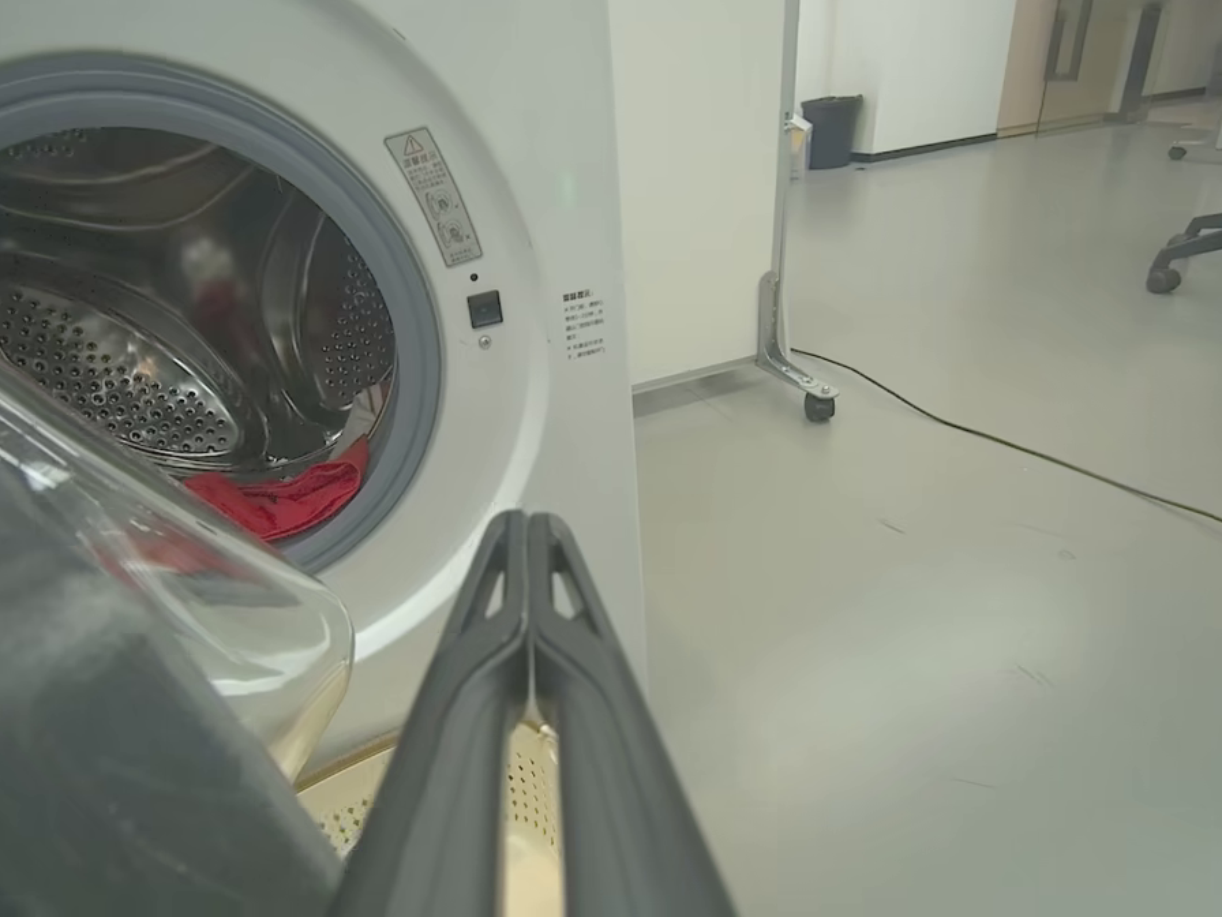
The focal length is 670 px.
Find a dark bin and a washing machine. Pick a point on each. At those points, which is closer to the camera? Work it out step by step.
Dark bin: pixel (833, 113), depth ≈ 236.5 cm
Washing machine: pixel (258, 134), depth ≈ 32.9 cm
Comparison: 32.9 < 236.5
Closer: washing machine
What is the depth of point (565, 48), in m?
0.333
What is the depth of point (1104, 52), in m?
2.571
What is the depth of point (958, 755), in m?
0.638
